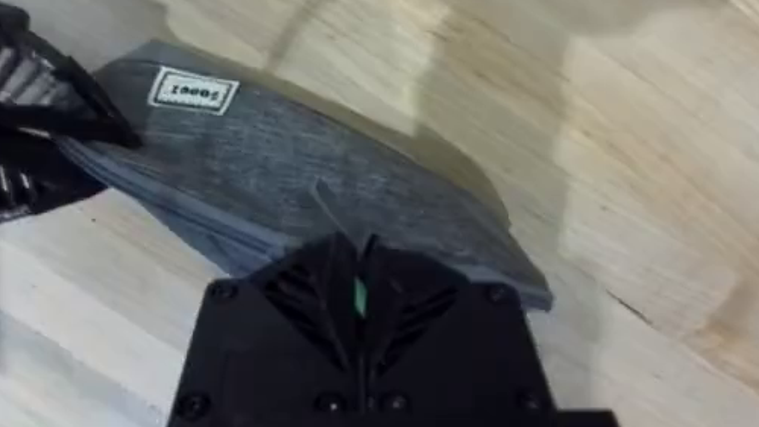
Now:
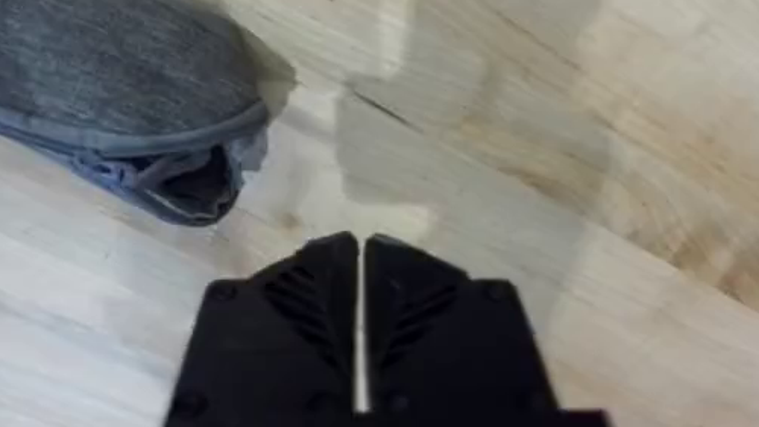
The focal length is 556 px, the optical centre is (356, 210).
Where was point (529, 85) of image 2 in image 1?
out of view
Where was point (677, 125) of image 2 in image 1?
out of view
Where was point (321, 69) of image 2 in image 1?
[578, 266]
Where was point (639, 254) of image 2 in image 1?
out of view
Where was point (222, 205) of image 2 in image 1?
hidden
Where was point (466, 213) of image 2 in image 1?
[693, 415]
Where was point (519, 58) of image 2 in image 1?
out of view
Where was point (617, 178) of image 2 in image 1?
out of view
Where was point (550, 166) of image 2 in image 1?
out of view
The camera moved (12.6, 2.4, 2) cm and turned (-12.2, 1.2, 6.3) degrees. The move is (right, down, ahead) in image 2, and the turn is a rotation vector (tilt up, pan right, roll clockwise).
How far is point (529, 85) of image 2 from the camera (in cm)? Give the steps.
Same point in image 1: out of view, so can't triangulate
Estimated depth: about 26.7 cm
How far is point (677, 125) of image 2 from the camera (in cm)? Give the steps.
Same point in image 1: out of view, so can't triangulate
Estimated depth: about 27.1 cm
